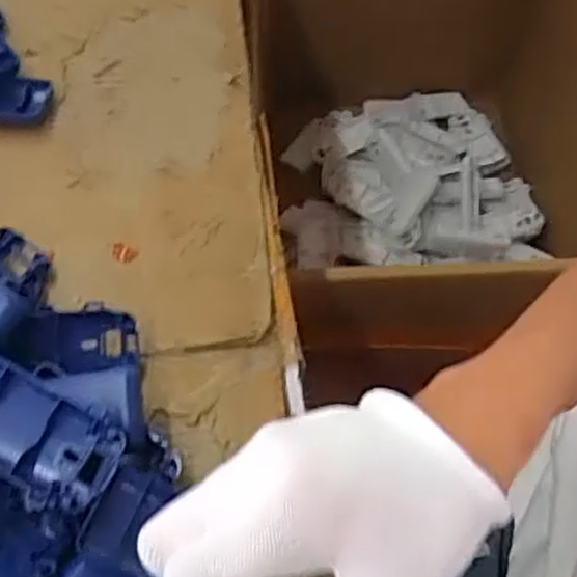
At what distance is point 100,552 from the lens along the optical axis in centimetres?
36.9

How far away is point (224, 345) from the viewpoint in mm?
464

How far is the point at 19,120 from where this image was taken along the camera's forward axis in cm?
53.3

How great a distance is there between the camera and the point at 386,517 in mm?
255

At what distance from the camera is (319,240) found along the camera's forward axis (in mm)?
912

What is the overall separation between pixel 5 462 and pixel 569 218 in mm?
753

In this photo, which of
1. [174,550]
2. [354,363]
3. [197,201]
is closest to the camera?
[174,550]

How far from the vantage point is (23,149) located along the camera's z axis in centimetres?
53.2

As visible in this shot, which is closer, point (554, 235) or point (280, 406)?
point (280, 406)

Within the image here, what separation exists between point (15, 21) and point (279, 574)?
48.4cm

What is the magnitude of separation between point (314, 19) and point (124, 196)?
1.554ft

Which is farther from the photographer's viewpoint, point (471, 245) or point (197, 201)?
point (471, 245)

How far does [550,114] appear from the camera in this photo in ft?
2.971

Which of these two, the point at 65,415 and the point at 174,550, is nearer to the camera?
the point at 174,550

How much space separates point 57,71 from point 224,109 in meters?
0.125

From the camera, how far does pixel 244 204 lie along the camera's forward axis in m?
0.520

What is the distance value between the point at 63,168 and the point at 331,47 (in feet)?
1.646

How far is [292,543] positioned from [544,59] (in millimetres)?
775

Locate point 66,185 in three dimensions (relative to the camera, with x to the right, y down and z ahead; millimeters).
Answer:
(-146, -69, 518)

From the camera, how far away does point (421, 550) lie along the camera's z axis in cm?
26.1

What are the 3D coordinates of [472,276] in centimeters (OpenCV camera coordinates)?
(14.9, -1.0, 61.9)

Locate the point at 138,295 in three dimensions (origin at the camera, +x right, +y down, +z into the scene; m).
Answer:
(-0.091, 0.003, 0.477)

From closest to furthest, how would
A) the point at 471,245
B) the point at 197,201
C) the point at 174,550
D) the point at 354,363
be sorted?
the point at 174,550 → the point at 197,201 → the point at 354,363 → the point at 471,245
